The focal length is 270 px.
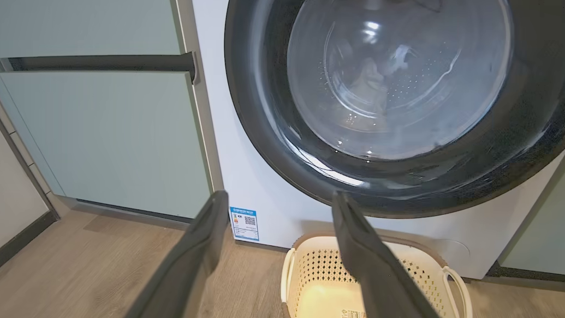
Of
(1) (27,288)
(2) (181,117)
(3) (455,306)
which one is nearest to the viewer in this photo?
(3) (455,306)

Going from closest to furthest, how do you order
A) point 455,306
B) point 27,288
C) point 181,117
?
point 455,306
point 181,117
point 27,288

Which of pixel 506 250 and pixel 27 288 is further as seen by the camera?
pixel 27 288

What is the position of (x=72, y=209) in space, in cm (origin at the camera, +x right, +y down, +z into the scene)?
(-78.9, 19.0, 97.2)

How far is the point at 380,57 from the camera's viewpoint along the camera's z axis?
0.416 metres

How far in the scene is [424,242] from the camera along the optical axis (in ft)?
1.876

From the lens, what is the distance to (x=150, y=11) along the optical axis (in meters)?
0.439

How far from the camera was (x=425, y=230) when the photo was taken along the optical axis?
0.552 metres

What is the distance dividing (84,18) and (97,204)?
0.617m

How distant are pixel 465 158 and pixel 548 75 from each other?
0.489 ft

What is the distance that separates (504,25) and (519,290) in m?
0.611

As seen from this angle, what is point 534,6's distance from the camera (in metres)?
0.303

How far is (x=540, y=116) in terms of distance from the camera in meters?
0.348

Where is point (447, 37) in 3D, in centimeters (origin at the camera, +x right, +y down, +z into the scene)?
(23.3, -17.1, 37.0)

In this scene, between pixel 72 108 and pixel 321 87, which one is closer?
pixel 321 87

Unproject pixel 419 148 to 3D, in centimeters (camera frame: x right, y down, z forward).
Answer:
(23.2, -1.6, 45.0)

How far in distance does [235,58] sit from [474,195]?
0.440 meters

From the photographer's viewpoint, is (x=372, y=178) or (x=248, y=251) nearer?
(x=372, y=178)

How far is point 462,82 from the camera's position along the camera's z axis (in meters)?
0.388

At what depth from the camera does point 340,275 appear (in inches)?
24.58

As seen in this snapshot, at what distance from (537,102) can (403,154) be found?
19.1cm

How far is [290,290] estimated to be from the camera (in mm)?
506

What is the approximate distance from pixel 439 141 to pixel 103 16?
622 millimetres
